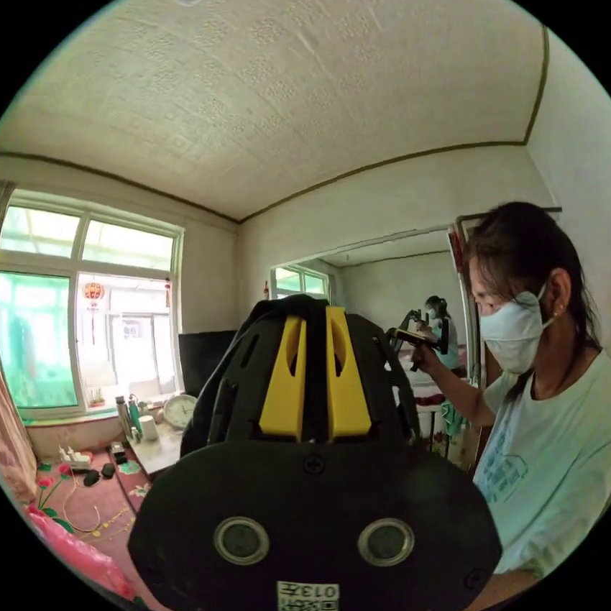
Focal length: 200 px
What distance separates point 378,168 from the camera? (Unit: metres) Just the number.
1.66
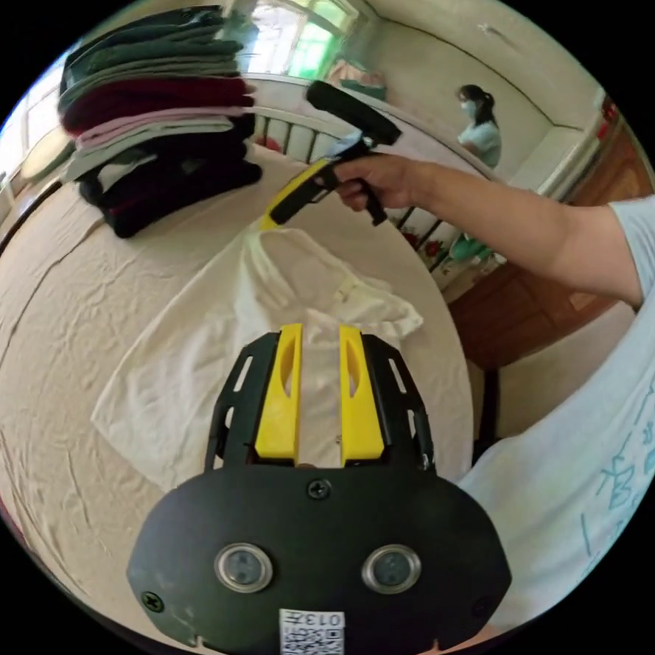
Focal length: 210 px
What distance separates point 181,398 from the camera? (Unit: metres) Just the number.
0.20
